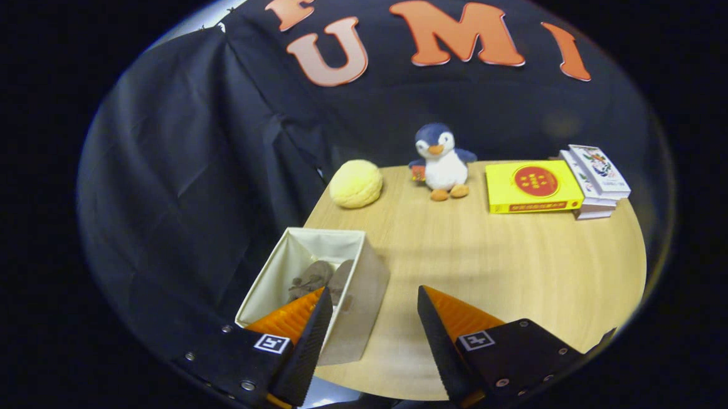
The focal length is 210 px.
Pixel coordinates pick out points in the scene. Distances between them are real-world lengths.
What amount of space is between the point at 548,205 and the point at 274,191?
1058mm

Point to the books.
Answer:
(597,177)

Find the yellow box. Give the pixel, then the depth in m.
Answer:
[532,186], 0.401 m

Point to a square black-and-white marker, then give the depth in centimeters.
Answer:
(272, 343), 6.4 centimeters

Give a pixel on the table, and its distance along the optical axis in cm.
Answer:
(500, 255), 36.7 cm

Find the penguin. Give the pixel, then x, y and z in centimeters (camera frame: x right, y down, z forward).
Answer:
(441, 161), at (20.1, -12.9, 50.3)

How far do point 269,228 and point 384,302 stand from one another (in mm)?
756

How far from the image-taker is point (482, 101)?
1.636ft

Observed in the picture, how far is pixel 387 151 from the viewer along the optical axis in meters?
0.838

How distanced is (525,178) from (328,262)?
0.573m

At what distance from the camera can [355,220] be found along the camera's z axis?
1.986ft

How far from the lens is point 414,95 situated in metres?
0.587

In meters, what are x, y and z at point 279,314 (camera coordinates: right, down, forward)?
(-0.052, 0.075, 0.100)

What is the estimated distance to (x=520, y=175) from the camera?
1.464 ft

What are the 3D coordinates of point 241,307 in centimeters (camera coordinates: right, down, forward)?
(-22.5, 21.1, 27.9)

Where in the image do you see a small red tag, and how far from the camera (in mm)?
(417,173), 567 mm

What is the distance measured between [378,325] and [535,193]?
51.1cm

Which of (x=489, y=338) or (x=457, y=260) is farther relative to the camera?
(x=457, y=260)

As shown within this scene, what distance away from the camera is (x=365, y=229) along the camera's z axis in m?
0.562

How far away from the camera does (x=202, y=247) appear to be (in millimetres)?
594

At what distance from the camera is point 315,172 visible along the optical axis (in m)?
1.035

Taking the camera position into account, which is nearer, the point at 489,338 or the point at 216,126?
the point at 489,338

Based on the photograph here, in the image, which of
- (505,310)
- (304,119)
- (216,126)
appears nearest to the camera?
(505,310)
